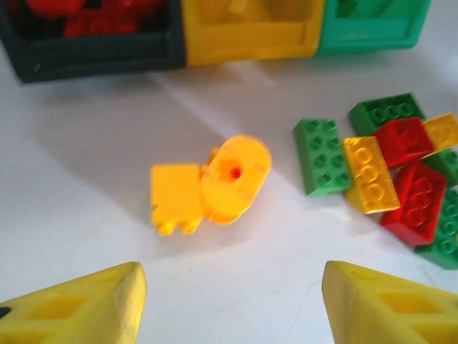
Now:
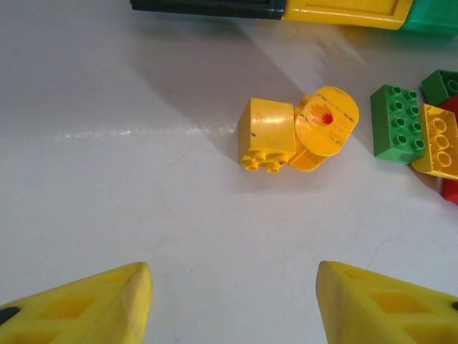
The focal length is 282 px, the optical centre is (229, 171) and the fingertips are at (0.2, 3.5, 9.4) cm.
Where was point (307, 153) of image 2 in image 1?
[218, 212]
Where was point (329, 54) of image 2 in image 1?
[248, 89]
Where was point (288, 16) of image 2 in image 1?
[193, 63]
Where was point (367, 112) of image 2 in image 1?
[292, 146]
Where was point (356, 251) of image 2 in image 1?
[287, 300]
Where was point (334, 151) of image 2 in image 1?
[245, 207]
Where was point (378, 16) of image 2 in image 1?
[288, 48]
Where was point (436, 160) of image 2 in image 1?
[369, 195]
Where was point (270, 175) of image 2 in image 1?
[188, 235]
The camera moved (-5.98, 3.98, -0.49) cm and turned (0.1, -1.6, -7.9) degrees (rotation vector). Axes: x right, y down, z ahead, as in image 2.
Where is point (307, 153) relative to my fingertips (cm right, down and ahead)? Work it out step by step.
Match in image 1: (218, 212)
Lens distortion: small
Corrected for the turn = (218, 212) rotated by (-0.1, 1.6, 7.9) degrees = (220, 211)
Parallax in x = 220 − 307 = -87 px
Pixels from centre = 220 − 229 = -9 px
Depth = (focal length × move right − pixels from centre × move ahead) / parallax = (282 × (-5.98) − (-9) × (-0.49)) / (-87) = (-1686.36 − 4.41) / (-87) = -1690.77 / (-87) = 19.4 cm
Right of the camera = (x − centre x) × depth / focal length = (307 − 229) × 19.4 / 282 = 5.4 cm
Down from the camera = (y − centre y) × depth / focal length = (153 − 171) × 19.4 / 282 = -1.2 cm
Offset = (right, down, depth) − fingertips = (5.4, -1.2, 19.4) − (0.2, 3.5, 9.4) = (5.2, -4.7, 10.0) cm
Would the fingertips close on that exact spot? no
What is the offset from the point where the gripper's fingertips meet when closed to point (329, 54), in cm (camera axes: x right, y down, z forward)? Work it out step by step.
Match in image 1: (248, 89)
Lens distortion: small
Corrected for the turn = (248, 89) rotated by (-0.1, 1.6, 7.9) degrees = (267, 93)
Parallax in x = 267 − 329 = -62 px
Pixels from centre = 267 − 229 = 38 px
Depth = (focal length × move right − pixels from centre × move ahead) / parallax = (282 × (-5.98) − 38 × (-0.49)) / (-62) = (-1686.36 − (-18.62)) / (-62) = -1667.74 / (-62) = 26.9 cm
Right of the camera ≈ 9.6 cm
Down from the camera ≈ -11.3 cm
Offset = (right, down, depth) − fingertips = (9.6, -11.3, 26.9) − (0.2, 3.5, 9.4) = (9.4, -14.8, 17.5) cm
Would the fingertips close on that exact spot? no
